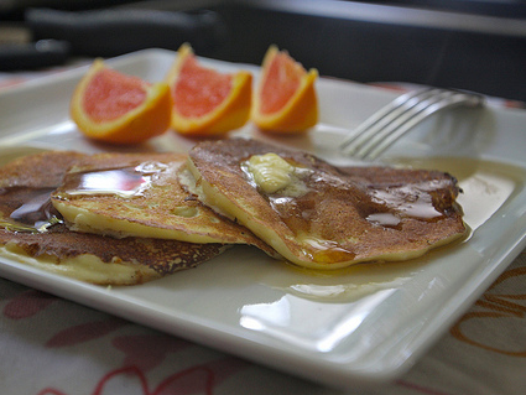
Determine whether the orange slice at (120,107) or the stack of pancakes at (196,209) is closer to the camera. the stack of pancakes
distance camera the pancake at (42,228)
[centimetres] 30.2 centimetres
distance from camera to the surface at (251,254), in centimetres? 30.1 centimetres
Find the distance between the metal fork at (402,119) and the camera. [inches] 16.0 inches
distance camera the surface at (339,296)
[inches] 11.1 inches
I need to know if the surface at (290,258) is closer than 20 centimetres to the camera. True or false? false
